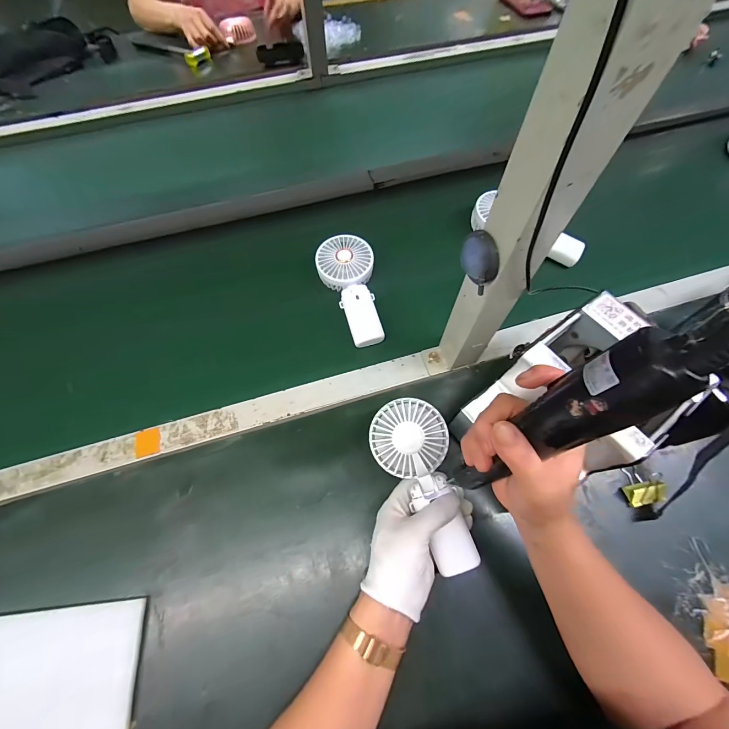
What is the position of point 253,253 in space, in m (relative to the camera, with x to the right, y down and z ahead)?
(-0.247, -0.247, 0.738)

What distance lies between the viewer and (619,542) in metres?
0.369

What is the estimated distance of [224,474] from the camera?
1.337ft

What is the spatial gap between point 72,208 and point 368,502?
0.922m

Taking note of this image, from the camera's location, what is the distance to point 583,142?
0.186m

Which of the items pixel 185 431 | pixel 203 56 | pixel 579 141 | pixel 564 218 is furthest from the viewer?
pixel 203 56

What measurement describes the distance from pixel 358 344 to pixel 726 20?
1.147m

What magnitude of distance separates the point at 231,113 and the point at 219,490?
0.823 metres

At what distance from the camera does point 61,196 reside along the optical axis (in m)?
0.746

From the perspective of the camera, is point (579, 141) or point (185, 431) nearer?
point (579, 141)

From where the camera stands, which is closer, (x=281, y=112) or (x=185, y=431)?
(x=185, y=431)

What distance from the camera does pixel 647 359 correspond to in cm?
15.7

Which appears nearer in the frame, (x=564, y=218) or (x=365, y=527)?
(x=564, y=218)

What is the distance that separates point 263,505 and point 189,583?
0.105 m

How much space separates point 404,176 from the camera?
610mm

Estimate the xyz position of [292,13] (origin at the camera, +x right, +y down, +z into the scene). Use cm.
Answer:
(-17.0, -82.8, 78.7)

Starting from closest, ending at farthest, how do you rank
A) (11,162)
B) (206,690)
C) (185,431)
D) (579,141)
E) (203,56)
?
(579,141), (206,690), (185,431), (11,162), (203,56)

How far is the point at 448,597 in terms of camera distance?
1.154ft

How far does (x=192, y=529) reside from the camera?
384 millimetres

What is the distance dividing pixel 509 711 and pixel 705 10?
0.477 m

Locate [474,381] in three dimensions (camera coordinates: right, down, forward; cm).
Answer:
(15.5, 2.4, 46.9)

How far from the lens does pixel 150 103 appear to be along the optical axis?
736 millimetres

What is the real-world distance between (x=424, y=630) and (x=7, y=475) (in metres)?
0.517
